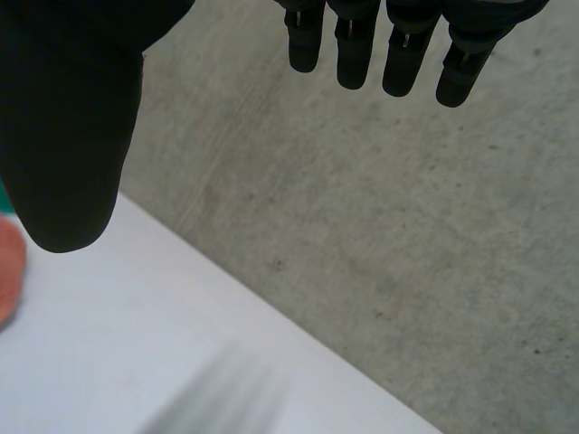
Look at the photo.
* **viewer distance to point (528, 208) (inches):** 22.0
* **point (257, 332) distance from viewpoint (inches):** 22.1
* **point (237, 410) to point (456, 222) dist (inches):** 17.3
